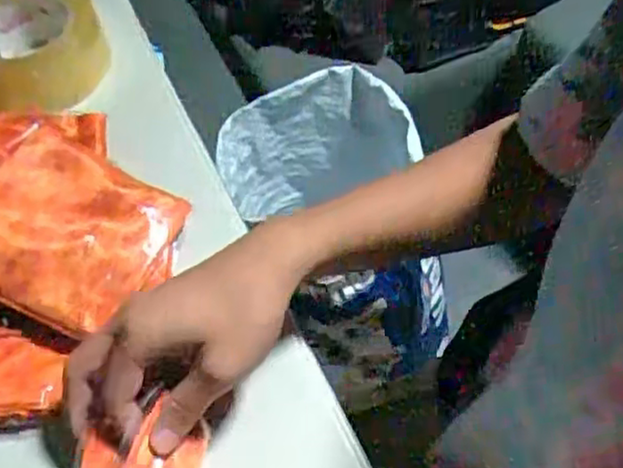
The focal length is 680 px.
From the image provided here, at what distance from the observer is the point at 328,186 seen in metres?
1.085

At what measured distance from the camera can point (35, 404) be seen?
1.419 feet

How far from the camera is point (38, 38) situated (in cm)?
63.4

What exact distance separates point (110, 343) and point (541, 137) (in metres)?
0.271

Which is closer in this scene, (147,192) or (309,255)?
(309,255)

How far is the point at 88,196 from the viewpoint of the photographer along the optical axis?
1.589 feet

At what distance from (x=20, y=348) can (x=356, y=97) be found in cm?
61.6

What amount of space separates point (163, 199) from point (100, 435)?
17.9 centimetres

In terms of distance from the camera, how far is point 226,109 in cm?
116.3

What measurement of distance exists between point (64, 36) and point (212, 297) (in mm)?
353

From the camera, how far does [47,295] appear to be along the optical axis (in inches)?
17.52

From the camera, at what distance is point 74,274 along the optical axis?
45.7 centimetres

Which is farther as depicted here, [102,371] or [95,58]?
[95,58]

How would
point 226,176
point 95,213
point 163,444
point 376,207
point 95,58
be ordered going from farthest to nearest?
point 226,176, point 95,58, point 95,213, point 376,207, point 163,444

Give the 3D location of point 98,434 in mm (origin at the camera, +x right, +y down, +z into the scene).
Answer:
(-122, 115, 386)

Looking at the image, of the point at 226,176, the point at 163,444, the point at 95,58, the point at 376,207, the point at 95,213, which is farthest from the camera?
the point at 226,176

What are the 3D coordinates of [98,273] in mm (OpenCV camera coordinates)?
(-143, 27, 461)

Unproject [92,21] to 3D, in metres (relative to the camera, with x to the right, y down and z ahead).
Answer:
(-0.193, -0.185, 0.626)

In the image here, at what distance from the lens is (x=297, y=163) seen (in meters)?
1.042

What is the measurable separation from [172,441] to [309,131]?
2.235 feet

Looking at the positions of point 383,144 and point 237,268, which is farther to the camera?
point 383,144

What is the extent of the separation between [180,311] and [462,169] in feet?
0.657

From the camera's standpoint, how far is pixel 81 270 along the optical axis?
460 mm
